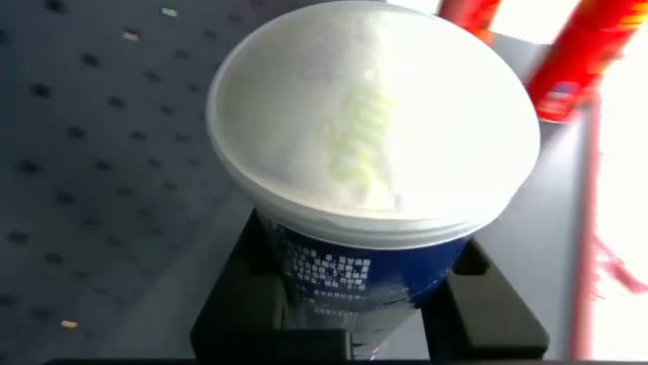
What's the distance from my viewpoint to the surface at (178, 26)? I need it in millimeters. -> 205 millimeters.
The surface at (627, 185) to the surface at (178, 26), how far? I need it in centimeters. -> approx 41.2 centimeters
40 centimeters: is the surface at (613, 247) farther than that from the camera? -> no
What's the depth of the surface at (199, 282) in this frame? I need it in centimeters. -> The depth is 25.9 centimeters.
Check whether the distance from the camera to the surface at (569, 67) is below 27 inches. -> yes
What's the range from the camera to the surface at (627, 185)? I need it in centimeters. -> 31.7 centimeters from the camera.
